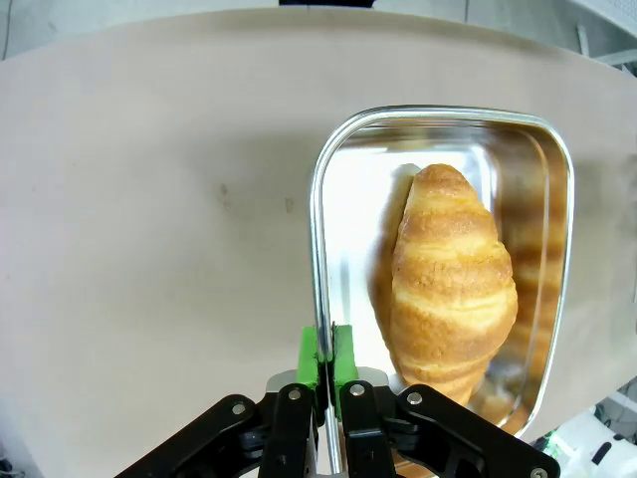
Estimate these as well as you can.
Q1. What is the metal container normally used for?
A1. Holding or serving food

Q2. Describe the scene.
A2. A black gripper with green tips is grasping the rim of a shiny rectangular metal tray with a golden-brown croissant in it. The tray sits on a plain beige surface with a curved edge, and some of the floor and a few pale objects show at the edges of the view.

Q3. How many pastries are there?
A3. One

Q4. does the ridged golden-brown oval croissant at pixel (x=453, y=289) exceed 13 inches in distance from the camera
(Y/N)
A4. N

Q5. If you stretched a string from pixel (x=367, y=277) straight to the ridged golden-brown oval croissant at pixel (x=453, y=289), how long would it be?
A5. ~1.7 inches

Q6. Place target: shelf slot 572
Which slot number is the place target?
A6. 572

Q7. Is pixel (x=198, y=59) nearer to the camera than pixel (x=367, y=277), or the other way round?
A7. pixel (x=367, y=277)

